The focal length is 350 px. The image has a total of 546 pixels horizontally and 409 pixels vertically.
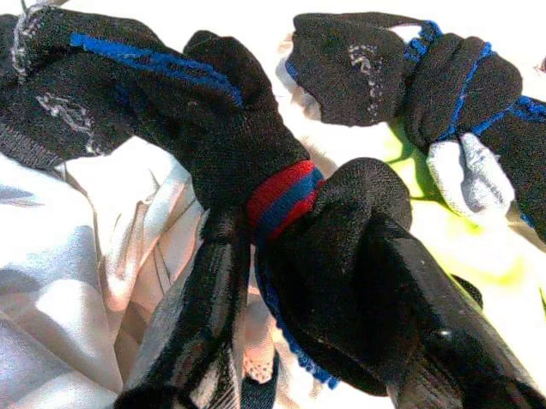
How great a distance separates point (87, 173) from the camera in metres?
0.14

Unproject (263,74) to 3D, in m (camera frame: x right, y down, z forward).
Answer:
(-0.003, -0.044, 0.115)

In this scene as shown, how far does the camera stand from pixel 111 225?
13.1 centimetres

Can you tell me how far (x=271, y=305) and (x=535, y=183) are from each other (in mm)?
112

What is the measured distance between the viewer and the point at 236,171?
106mm

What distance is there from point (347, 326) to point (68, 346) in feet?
0.25

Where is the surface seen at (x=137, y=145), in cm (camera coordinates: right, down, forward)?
(-5.5, -2.4, 14.0)

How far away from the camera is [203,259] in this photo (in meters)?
0.07

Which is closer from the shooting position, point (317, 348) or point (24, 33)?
point (317, 348)

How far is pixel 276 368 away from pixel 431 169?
0.10 m

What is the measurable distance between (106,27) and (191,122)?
0.04 metres

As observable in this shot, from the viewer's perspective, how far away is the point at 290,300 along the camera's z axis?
8.9 cm

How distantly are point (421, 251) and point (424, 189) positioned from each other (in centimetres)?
8.5

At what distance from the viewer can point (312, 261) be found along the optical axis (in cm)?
8.6

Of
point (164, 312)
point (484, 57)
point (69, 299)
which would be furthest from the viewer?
point (484, 57)

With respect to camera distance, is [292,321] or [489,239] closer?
[292,321]

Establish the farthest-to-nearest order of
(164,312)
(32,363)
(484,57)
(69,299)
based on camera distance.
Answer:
(484,57), (69,299), (32,363), (164,312)

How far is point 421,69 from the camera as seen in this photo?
140 mm

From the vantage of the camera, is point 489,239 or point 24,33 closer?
point 24,33

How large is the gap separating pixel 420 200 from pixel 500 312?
0.05m

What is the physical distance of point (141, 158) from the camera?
13.9 cm

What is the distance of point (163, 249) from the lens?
0.13 metres

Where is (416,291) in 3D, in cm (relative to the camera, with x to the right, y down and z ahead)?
(2.6, 1.6, 6.4)
